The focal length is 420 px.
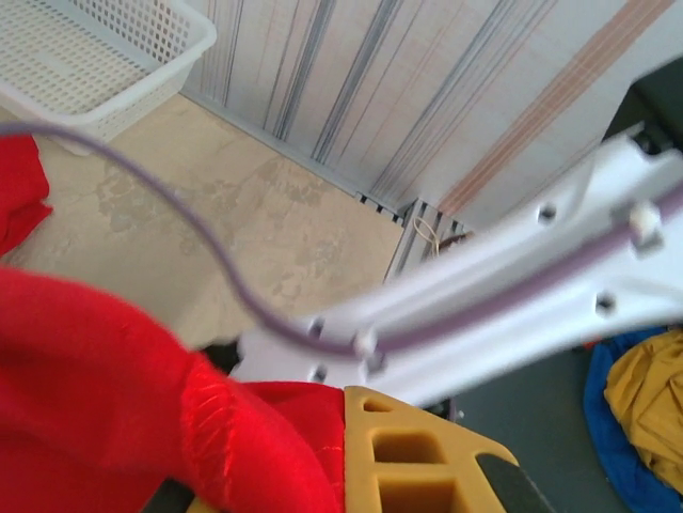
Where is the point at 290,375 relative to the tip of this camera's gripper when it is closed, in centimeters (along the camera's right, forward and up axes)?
(-1.9, 7.0, -1.4)

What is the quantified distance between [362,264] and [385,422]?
515 mm

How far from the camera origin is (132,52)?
0.608 m

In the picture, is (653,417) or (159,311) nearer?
(159,311)

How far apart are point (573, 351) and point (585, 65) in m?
0.418

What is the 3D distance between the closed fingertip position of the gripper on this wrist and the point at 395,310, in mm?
68

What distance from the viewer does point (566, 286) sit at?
0.138 meters

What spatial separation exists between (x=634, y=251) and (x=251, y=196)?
19.62 inches

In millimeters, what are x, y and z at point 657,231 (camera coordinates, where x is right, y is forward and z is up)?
(103, 132, 7)

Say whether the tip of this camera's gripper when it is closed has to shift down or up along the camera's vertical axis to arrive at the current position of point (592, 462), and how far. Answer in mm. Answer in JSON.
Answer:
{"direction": "down", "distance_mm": 250}

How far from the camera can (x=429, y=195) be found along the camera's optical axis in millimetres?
676

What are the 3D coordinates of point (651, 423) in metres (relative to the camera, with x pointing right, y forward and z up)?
(0.408, 0.534, -0.220)

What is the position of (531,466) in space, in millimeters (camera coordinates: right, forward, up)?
(249, 527, -272)

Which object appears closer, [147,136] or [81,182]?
[81,182]

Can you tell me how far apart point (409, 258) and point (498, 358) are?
482 millimetres

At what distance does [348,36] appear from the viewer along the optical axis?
1.750 ft

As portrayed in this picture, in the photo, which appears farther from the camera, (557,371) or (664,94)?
(557,371)

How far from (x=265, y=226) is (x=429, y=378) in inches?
17.29

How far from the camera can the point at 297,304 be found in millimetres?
523

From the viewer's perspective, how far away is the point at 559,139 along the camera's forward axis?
1.726 feet

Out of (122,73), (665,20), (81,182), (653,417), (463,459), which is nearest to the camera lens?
(463,459)

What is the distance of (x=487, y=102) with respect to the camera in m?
0.527

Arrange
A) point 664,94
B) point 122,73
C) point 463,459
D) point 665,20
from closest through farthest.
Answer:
point 463,459 < point 664,94 < point 665,20 < point 122,73

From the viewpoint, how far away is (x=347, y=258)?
58.3 cm

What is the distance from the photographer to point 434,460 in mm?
67

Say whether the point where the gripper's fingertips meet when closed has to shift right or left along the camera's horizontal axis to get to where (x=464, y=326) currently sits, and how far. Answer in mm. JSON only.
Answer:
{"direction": "right", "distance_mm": 44}

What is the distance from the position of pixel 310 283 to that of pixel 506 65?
355mm
